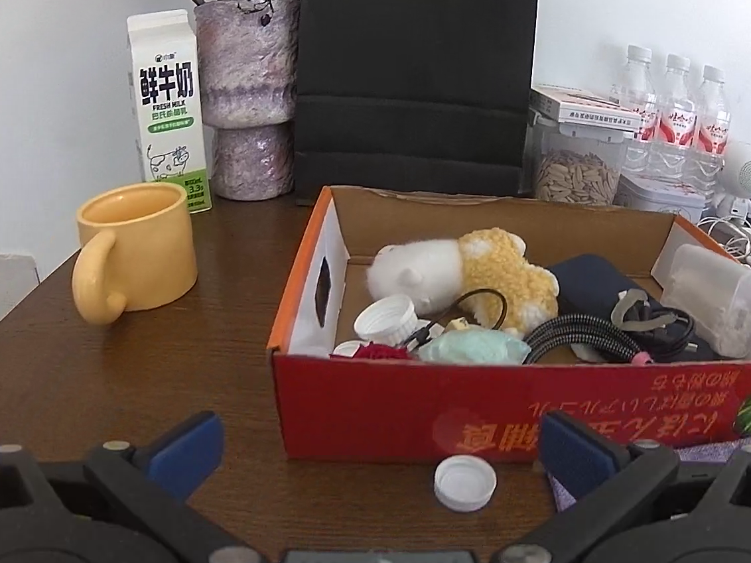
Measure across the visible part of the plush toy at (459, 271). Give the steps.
Actual size ≈ 12.8 cm
Edge pixels: (377, 255), (558, 292)
Apparent size = sqrt((558 - 377)^2 + (292 - 255)^2) = 185 px
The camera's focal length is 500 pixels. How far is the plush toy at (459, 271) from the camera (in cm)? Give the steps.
Distance from the camera = focal length * actual size / apparent size = 500 * 12.8 / 185 = 34.6 cm
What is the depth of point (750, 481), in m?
0.071
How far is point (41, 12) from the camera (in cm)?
54.9
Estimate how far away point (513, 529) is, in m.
0.210
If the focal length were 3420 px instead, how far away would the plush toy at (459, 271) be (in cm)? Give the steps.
Distance from the camera = focal length * actual size / apparent size = 3420 * 12.8 / 185 = 236.6 cm
